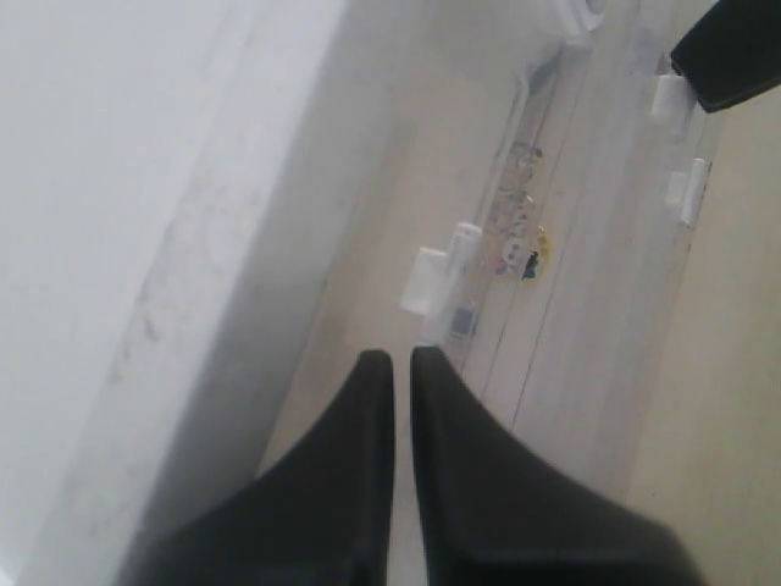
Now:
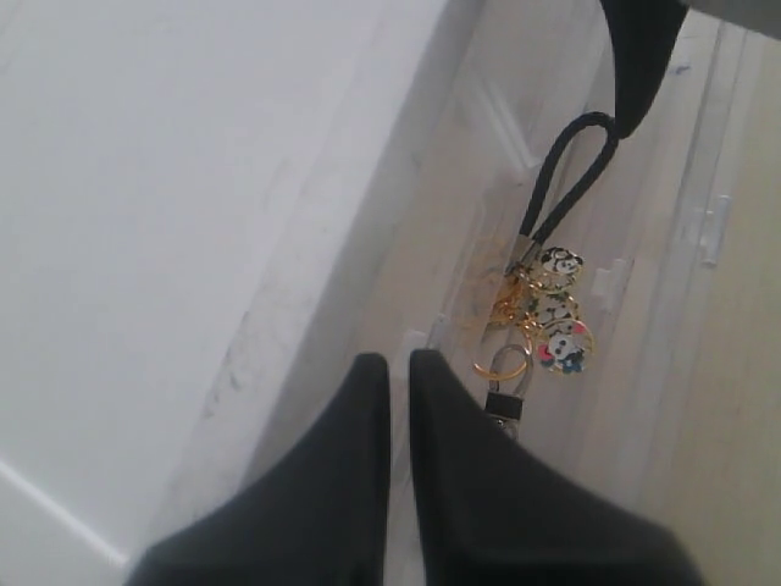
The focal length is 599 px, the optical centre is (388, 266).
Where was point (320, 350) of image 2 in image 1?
[278, 275]
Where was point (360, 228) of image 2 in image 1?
[330, 86]
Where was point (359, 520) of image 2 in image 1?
on the gripper
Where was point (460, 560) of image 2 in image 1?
on the gripper
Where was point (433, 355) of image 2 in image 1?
on the gripper
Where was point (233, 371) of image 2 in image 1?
[152, 312]
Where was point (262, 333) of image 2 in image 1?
[191, 253]
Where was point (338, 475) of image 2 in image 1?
on the gripper
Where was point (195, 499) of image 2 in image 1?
[98, 503]
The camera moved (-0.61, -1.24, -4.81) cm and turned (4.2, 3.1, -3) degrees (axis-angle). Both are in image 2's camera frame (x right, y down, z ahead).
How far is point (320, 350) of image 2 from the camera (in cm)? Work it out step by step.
Same point in image 1: (278, 275)
Lens distortion: small
With the camera's turn undone = (278, 275) rotated by (-4.2, -3.1, 3) degrees = (242, 313)
Disparity in x = 242 - 320 = -78 px
Pixels from centre = 242 - 388 = -146 px
Depth = (focal length * move right - pixels from centre * move ahead) / disparity = (599 * (-0.61) - (-146) * (-4.81)) / (-78) = (-365.39 - 702.26) / (-78) = -1067.65 / (-78) = 13.7 cm
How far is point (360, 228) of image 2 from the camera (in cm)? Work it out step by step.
Same point in image 1: (330, 86)
Lens distortion: small
With the camera's turn undone = (330, 86) rotated by (-4.2, -3.1, 3) degrees = (307, 128)
Disparity in y = 128 - 228 = -100 px
Pixels from centre = 128 - 266 = -138 px
Depth = (focal length * move down - pixels from centre * move ahead) / disparity = (599 * (-1.24) - (-138) * (-4.81)) / (-100) = (-742.76 - 663.78) / (-100) = -1406.54 / (-100) = 14.1 cm
